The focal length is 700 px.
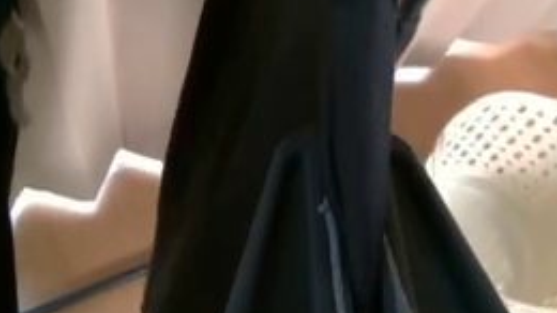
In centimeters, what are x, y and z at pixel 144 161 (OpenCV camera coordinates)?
(-24.8, 1.0, 128.4)

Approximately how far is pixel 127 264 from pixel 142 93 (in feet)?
1.156

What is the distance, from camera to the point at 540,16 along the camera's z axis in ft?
4.996

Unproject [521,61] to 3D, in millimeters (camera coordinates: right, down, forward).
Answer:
(563, -221, 1603)

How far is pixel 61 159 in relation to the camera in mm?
1092

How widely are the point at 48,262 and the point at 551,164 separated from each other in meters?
0.925

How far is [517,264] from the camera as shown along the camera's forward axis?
1.284 meters

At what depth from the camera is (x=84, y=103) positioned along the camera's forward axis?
98.5 centimetres

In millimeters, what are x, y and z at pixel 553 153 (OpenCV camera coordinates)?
(501, -6, 1252)

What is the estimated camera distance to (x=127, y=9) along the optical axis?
849 millimetres

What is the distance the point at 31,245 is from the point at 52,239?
37 mm

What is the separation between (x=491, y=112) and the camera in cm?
116.9

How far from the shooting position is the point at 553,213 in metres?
1.285

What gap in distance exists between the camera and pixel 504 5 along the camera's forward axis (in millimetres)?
1371

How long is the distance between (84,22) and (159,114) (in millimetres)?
302

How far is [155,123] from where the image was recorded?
1137 mm
